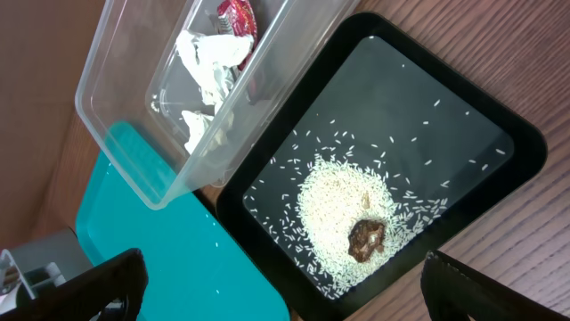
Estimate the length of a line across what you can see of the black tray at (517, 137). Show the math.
Real size ≈ 29.2 cm
Edges: (290, 305), (457, 73)
Apparent size = √((457 − 290)² + (305 − 73)²) = 286 px
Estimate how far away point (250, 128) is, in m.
0.33
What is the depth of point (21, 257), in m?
0.52
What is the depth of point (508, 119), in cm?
22.8
